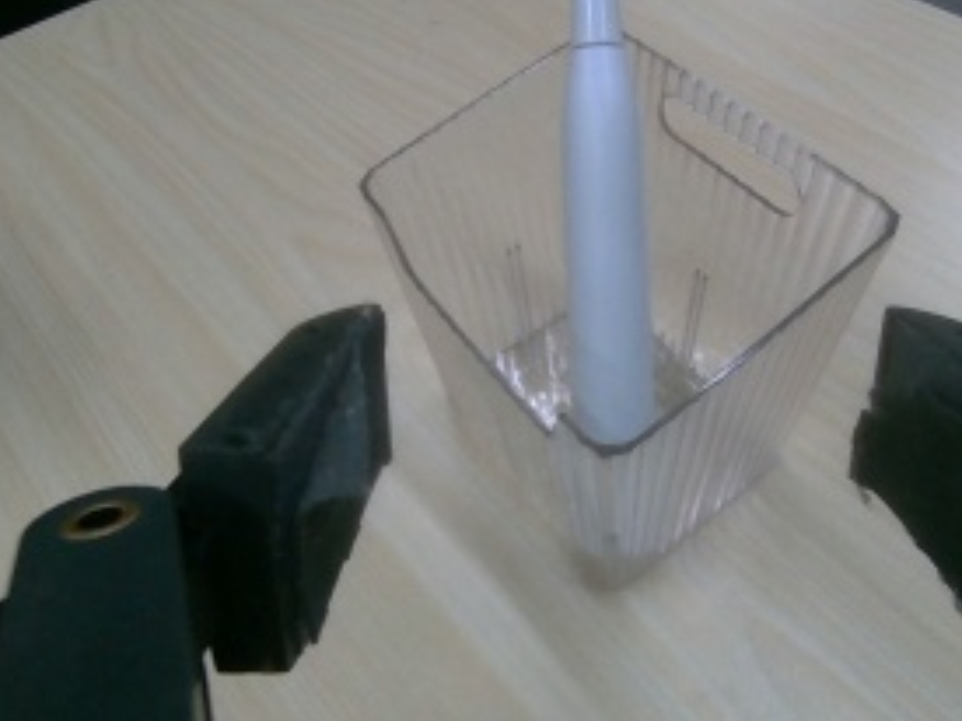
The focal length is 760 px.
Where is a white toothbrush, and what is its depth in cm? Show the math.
Location: (606, 232)
Endpoints: (566, 163), (640, 161)
Apparent size = sqrt((640 - 566)**2 + (163 - 161)**2) = 74 px
Real size ~ 1.9 cm
Distance = focal length * real size / apparent size = 760 * 1.9 / 74 = 19.5 cm
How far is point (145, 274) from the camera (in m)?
0.331
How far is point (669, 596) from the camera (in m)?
0.236
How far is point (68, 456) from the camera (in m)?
0.278
